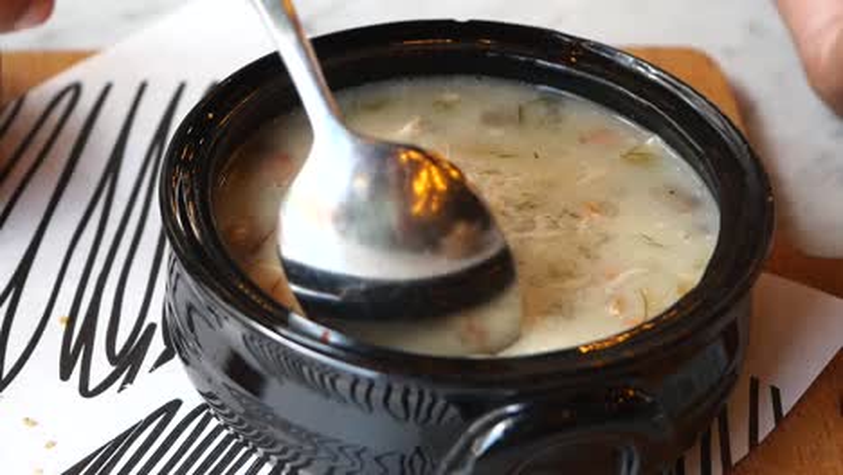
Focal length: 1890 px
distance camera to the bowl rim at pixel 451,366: 38.3 cm
